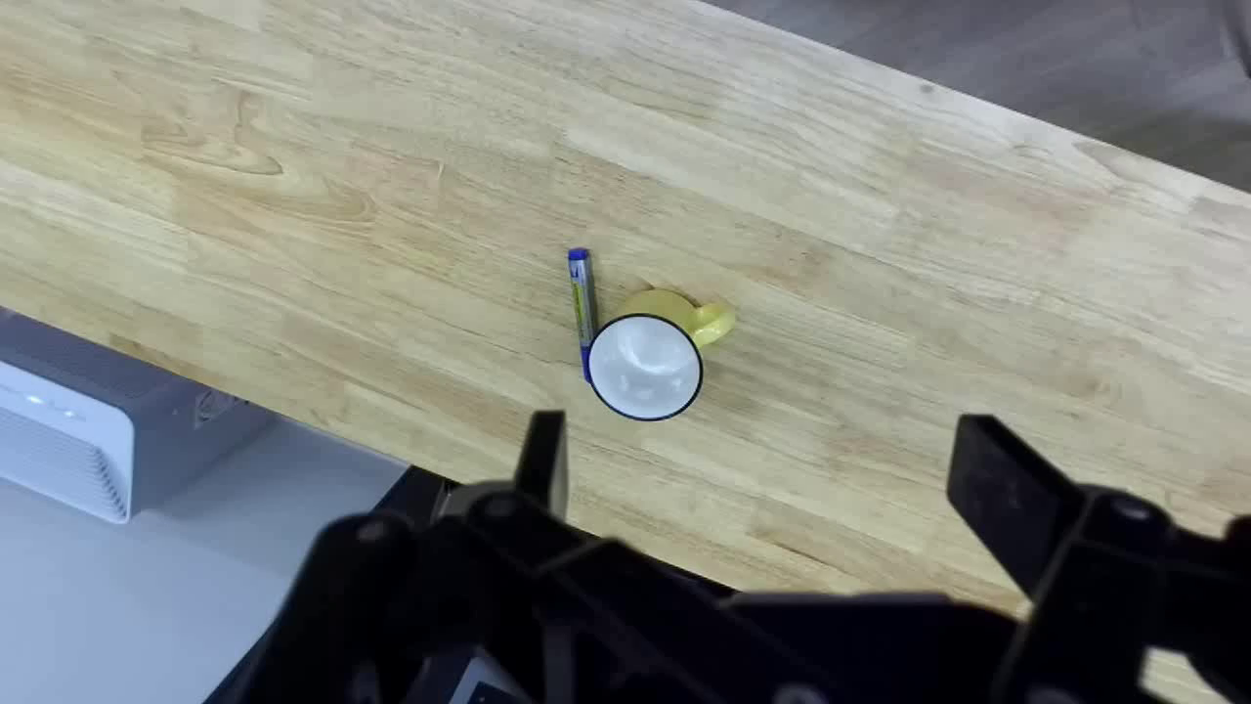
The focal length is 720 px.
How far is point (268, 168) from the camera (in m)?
0.67
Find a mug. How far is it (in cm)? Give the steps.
Location: (645, 363)
Edge pixels: (621, 414), (682, 296)
Size in the image = sqrt((682 - 621)**2 + (414 - 296)**2) = 133 px
Real size ~ 11.5 cm
Depth = focal length * real size / size in the image = 720 * 11.5 / 133 = 62.3 cm
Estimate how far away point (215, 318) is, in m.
0.74
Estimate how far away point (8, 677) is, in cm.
98.0
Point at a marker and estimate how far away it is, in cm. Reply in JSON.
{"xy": [580, 257], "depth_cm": 63.0}
